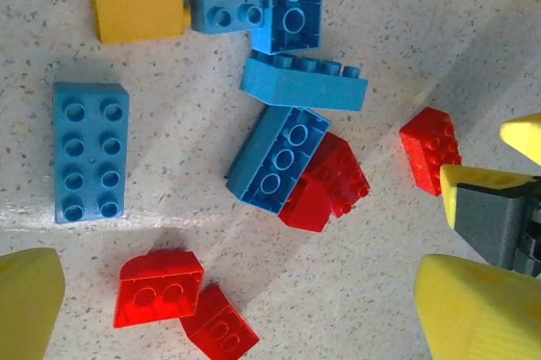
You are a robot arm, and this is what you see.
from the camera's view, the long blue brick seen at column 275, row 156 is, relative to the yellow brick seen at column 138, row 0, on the right.
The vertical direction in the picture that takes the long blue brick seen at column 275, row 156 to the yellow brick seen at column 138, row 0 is up.
